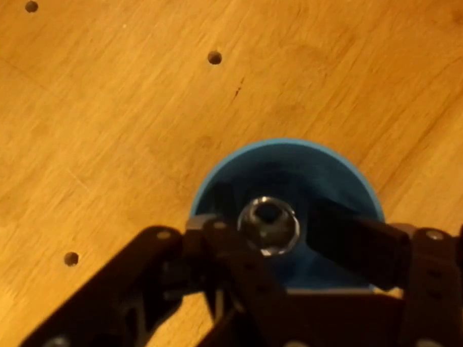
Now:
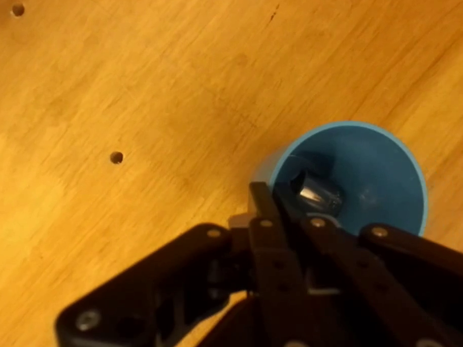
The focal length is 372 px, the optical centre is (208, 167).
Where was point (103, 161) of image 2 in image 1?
[57, 263]
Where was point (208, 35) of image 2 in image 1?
[167, 116]
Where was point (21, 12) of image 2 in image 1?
out of view
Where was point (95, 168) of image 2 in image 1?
[47, 272]
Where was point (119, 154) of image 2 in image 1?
[74, 255]
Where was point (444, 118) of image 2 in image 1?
[443, 197]
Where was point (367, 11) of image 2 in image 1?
[343, 80]
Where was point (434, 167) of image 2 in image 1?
hidden
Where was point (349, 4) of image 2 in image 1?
[321, 73]
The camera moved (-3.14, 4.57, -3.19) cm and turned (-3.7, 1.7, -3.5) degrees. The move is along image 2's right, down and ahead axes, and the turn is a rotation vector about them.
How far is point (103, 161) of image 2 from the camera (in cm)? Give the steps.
In image 1: (57, 263)
Lens distortion: small
Without the rotation = (57, 263) rotated by (3.7, -1.7, 3.5) degrees = (41, 229)
Parallax in y = 229 - 161 = 68 px
Pixels from centre = 229 - 167 = 62 px
Depth = (focal length * move down - pixels from centre * move ahead) / parallax = (372 * 4.57 - 62 * (-3.19)) / 68 = (1700.04 - (-197.78)) / 68 = 1897.82 / 68 = 27.9 cm
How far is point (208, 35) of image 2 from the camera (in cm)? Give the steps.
In image 1: (167, 116)
Lens distortion: small
Without the rotation = (167, 116) rotated by (3.7, -1.7, 3.5) degrees = (159, 88)
Parallax in y = 88 - 35 = 53 px
Pixels from centre = 88 - 167 = -79 px
Depth = (focal length * move down - pixels from centre * move ahead) / parallax = (372 * 4.57 - (-79) * (-3.19)) / 53 = (1700.04 - 252.01) / 53 = 1448.03 / 53 = 27.3 cm
